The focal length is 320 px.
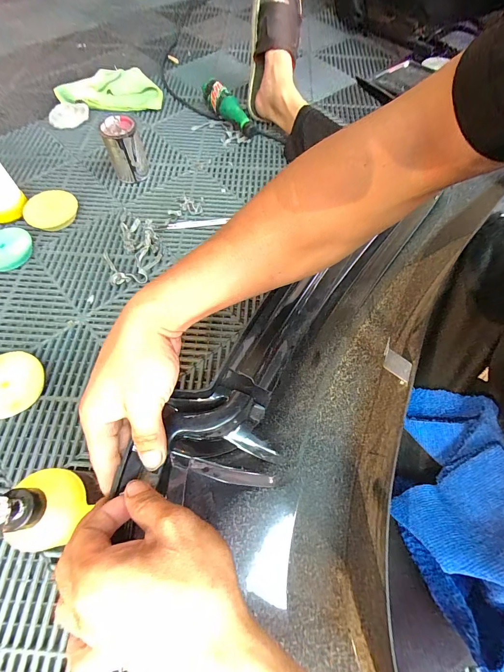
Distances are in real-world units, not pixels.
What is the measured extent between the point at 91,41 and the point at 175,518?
1387 mm

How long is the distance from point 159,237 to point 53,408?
1.157 ft

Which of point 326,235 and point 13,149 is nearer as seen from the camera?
point 326,235

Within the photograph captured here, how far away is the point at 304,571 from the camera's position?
277 millimetres

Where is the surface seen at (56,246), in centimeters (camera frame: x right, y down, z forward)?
(-37.9, -17.3, 61.2)

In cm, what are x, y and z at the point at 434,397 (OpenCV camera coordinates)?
(19.5, 6.6, 33.7)

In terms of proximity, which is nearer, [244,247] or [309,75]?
[244,247]

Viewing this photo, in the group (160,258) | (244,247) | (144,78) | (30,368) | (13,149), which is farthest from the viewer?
(144,78)

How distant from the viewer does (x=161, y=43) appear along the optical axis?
0.952 meters

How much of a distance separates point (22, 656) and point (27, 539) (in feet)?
0.718

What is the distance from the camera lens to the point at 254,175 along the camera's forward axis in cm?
71.7

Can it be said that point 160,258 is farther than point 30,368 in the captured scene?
Yes

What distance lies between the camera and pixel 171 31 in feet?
3.172

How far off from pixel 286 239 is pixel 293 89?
0.662 metres

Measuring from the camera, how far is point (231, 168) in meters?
0.724

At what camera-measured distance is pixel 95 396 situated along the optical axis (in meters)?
0.237

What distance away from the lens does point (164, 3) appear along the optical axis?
1055mm

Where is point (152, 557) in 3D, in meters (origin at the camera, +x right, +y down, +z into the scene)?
(-0.056, 0.124, 0.177)

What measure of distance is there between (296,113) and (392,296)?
0.514 metres

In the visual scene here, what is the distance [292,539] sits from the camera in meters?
0.288

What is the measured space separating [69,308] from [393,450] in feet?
1.779

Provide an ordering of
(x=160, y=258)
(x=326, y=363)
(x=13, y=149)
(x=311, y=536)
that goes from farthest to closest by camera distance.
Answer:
(x=13, y=149), (x=160, y=258), (x=326, y=363), (x=311, y=536)

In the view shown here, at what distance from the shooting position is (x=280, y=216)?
0.230 metres
